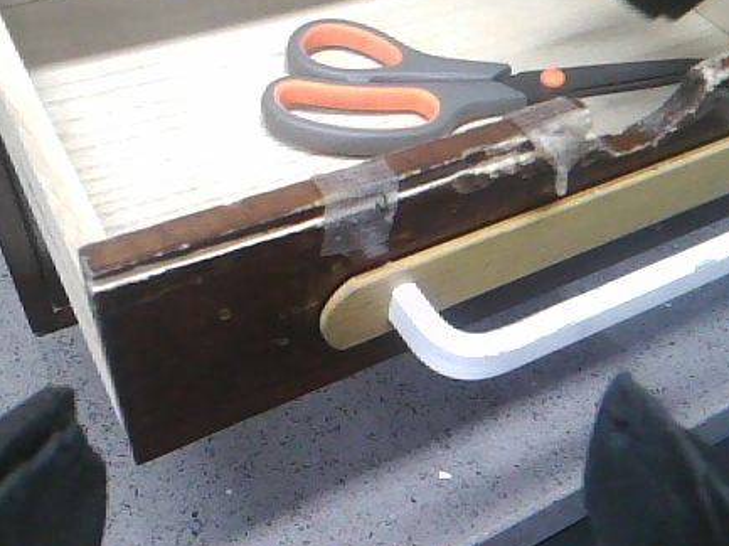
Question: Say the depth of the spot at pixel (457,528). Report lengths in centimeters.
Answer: Somewhere near 33.5 centimeters.

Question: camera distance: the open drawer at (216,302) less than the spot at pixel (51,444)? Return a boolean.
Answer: false

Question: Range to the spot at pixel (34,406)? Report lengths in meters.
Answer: Looks like 0.091 meters.

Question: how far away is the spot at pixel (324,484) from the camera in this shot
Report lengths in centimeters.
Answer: Its depth is about 34.5 centimeters.

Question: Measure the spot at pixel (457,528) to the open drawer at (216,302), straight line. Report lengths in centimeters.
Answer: Approximately 18.5 centimeters.

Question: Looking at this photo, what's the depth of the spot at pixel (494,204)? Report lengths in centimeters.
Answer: About 21.9 centimeters.

